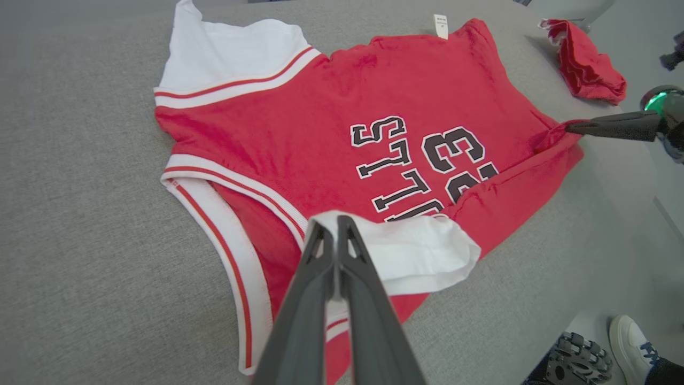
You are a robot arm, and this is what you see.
Compute the depth of the white sleeve located at (422, 251) in camera coordinates. Use mm.
Maybe 140 millimeters.
Not the pixel distance, the real one: how far is the white sleeve located at (422, 251) from the surface at (471, 90)? Use mm.
Around 276 millimeters, point to point.
Depth to the surface at (417, 338), please. Use mm.
I'd say 205 millimeters.
i need the depth for the surface at (233, 137)
Use mm.
Somewhere near 204 millimeters.
Is the surface at (480, 358) less than 530 millimeters out from the lens?
Yes.
